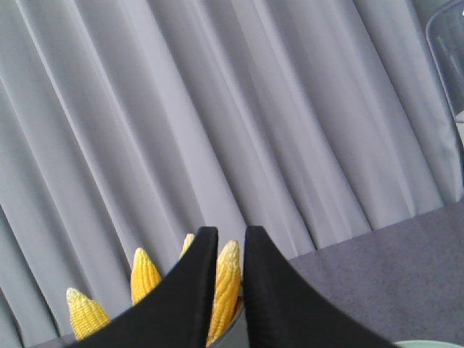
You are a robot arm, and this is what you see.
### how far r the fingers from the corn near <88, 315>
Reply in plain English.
The corn near <88, 315> is located 42.3 cm from the end effector's fingertips.

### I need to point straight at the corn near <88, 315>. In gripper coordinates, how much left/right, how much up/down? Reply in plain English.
To center the corn near <88, 315> on the tool axis, the gripper moves 18.0 cm left and 27.7 cm down.

